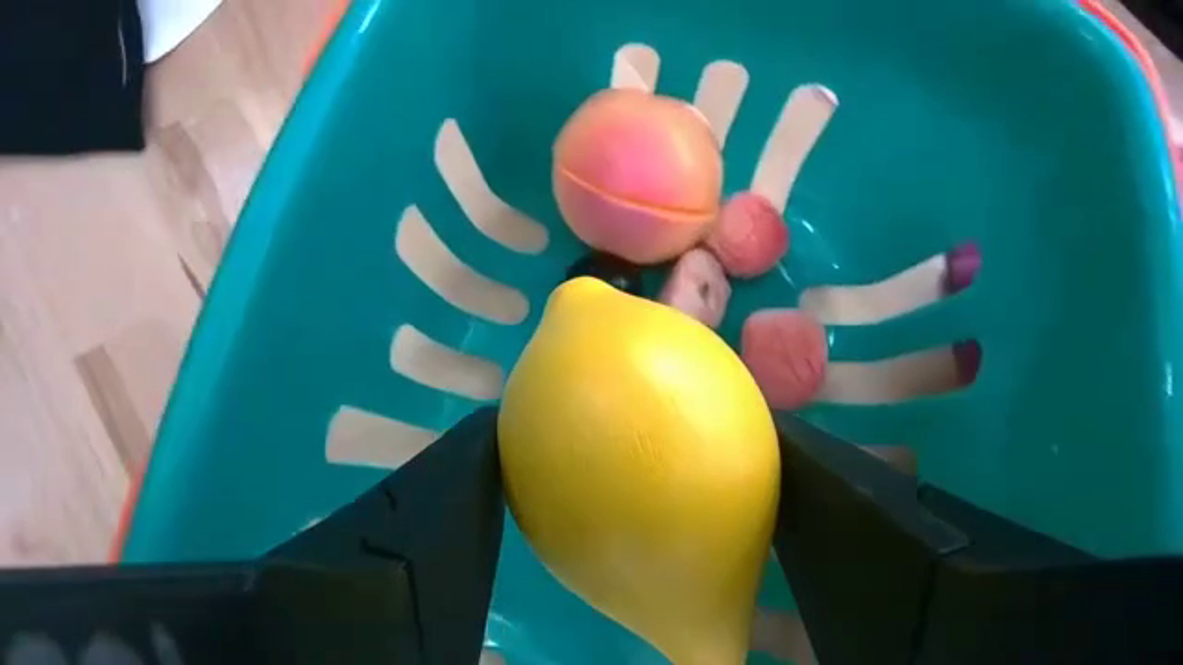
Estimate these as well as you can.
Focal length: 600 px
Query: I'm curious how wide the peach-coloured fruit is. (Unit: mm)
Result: roughly 48 mm
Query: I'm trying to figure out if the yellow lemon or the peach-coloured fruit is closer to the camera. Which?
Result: the yellow lemon
